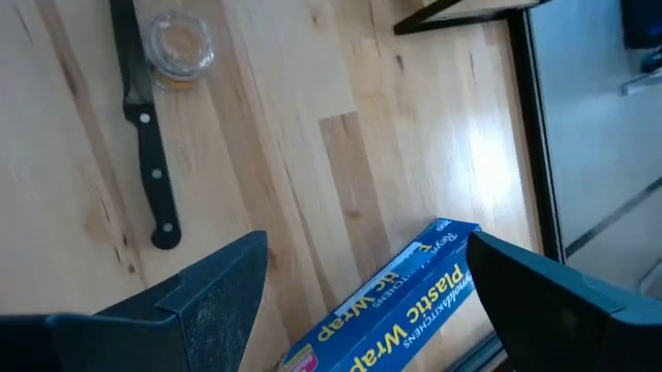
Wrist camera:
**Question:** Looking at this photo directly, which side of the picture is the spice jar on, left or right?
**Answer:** left

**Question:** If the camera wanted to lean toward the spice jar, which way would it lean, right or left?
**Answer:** left

